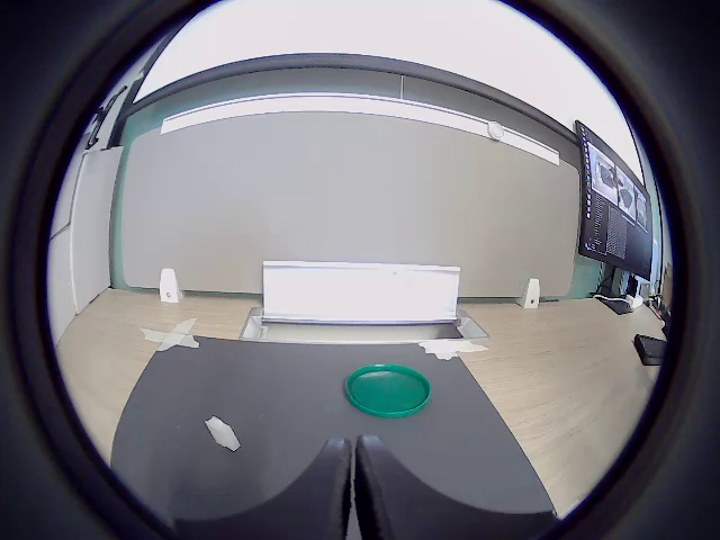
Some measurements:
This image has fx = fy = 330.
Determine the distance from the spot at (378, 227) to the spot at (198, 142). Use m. approximately 0.34 m
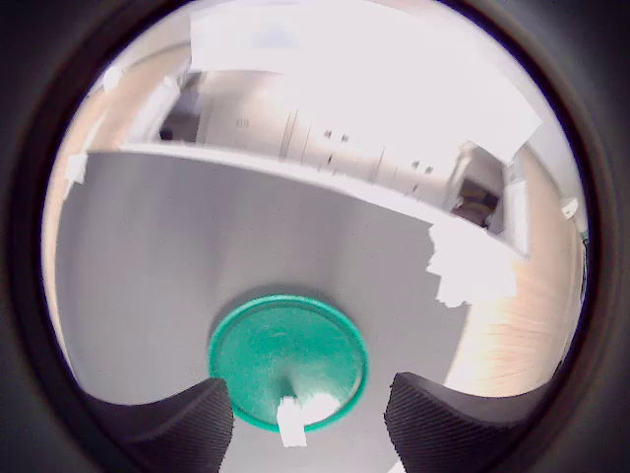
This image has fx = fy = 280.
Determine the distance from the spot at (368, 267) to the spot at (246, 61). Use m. approximately 0.18 m
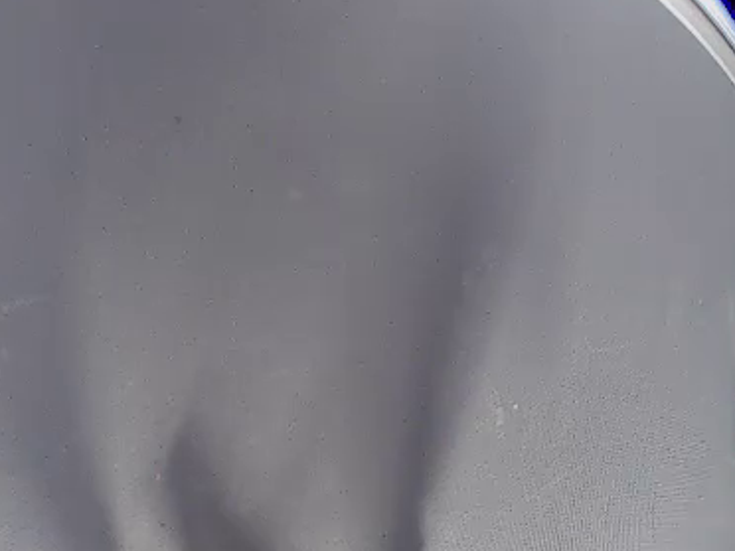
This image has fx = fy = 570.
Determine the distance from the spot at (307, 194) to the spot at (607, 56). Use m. approximately 0.08 m
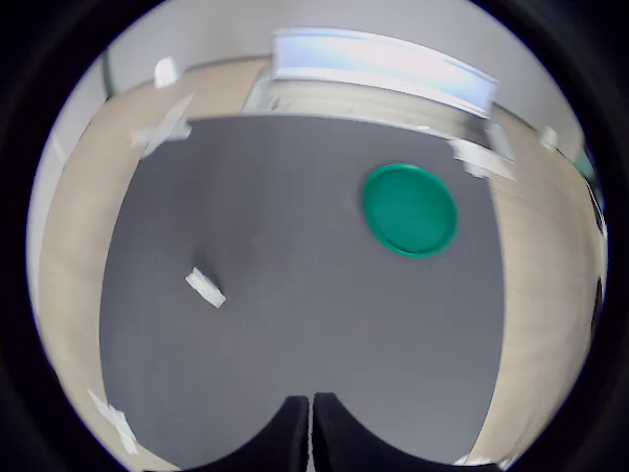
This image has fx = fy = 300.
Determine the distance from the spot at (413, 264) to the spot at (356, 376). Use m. approximately 0.10 m
